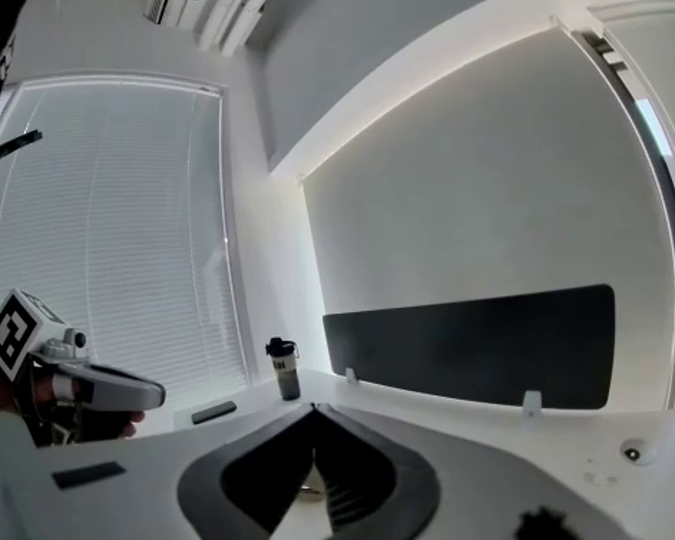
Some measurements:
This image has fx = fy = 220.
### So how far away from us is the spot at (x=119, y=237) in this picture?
587 millimetres

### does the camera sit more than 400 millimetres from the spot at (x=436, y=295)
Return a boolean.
true

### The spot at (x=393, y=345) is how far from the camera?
570 millimetres

